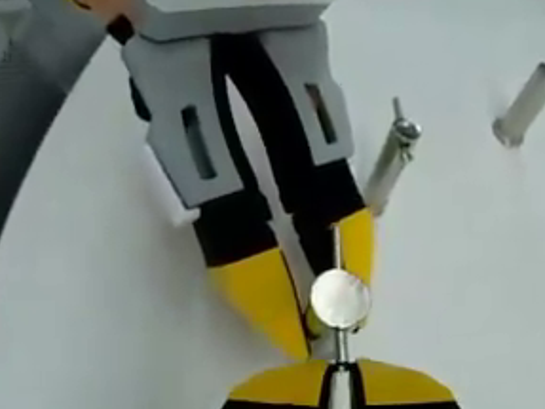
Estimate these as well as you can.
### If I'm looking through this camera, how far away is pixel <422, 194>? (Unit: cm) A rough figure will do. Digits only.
22

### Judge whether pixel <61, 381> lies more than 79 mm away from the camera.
yes

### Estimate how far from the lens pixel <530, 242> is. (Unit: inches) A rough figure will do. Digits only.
8

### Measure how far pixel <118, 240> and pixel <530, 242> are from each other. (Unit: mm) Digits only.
237

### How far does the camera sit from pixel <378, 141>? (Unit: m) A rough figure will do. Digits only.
0.24

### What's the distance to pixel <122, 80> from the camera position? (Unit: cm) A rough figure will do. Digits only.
26

